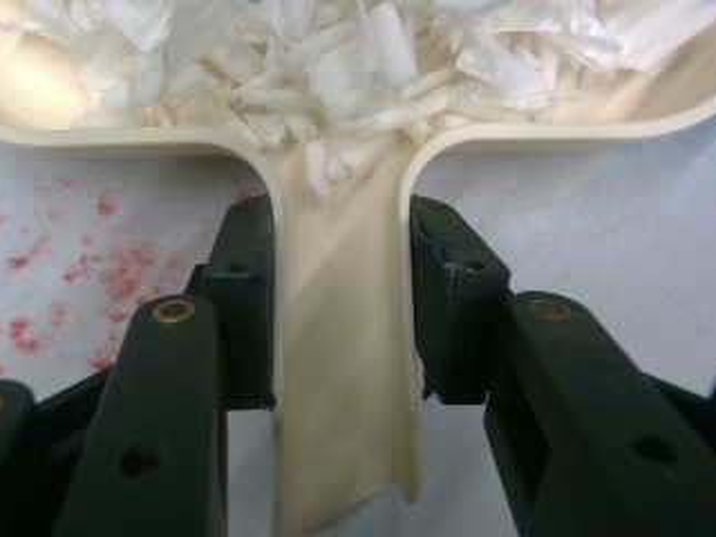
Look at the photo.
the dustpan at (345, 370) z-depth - 102 mm
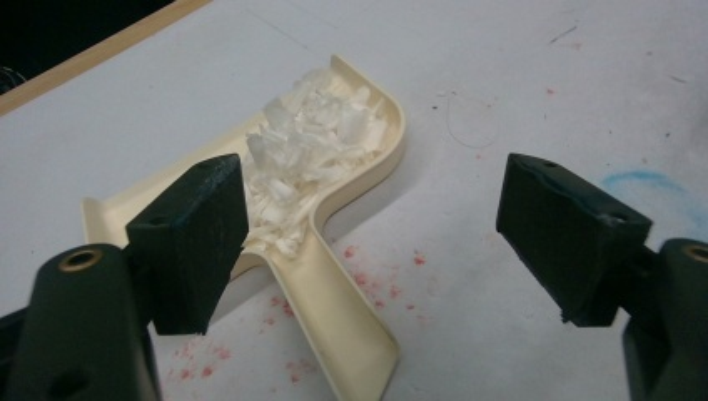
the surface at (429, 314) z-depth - 148 mm
